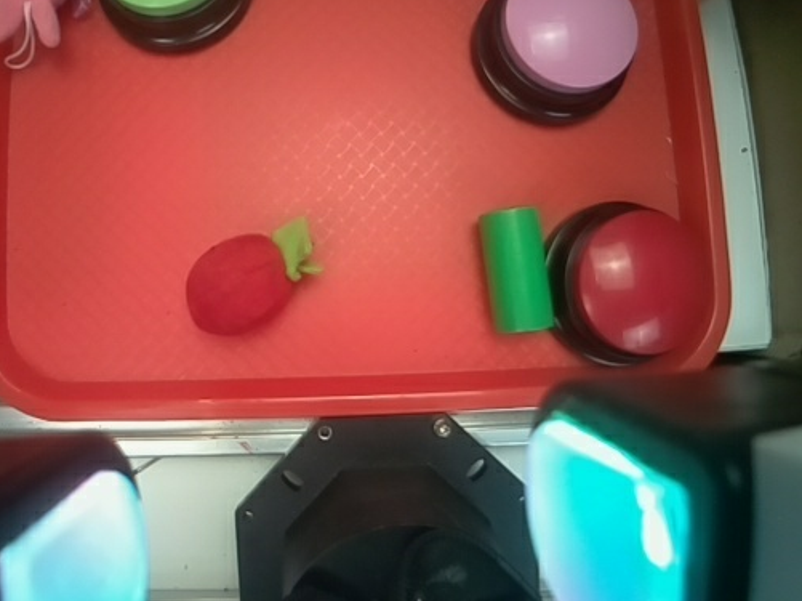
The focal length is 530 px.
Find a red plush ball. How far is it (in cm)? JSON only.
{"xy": [242, 282], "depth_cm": 25.7}
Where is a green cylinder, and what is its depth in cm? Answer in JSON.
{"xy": [514, 270], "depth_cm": 26.4}
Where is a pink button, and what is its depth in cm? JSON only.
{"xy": [569, 28], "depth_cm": 26.7}
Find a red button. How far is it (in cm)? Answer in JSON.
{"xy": [636, 276], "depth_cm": 25.3}
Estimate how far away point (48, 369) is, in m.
0.281
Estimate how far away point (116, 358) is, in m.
0.282
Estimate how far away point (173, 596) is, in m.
0.278
